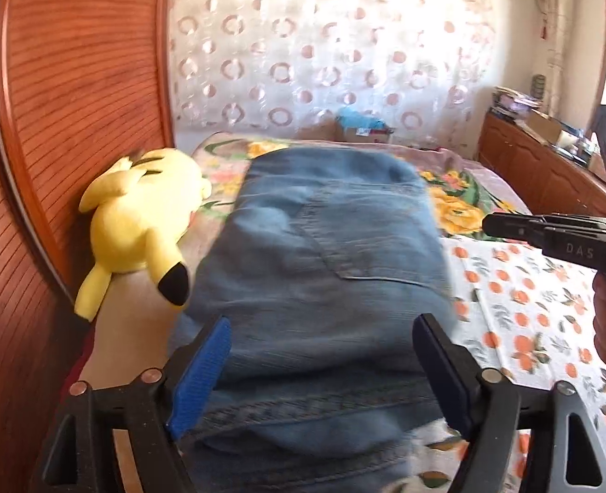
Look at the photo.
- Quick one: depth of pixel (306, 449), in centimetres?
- Roughly 10.0 cm
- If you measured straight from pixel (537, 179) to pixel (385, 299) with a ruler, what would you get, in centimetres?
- Roughly 179.6 cm
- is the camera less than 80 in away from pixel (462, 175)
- Yes
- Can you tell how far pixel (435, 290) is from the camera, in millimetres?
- Roughly 146 mm
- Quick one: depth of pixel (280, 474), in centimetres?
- Roughly 11.1 cm
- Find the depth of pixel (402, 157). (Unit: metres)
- Roughly 1.134 m
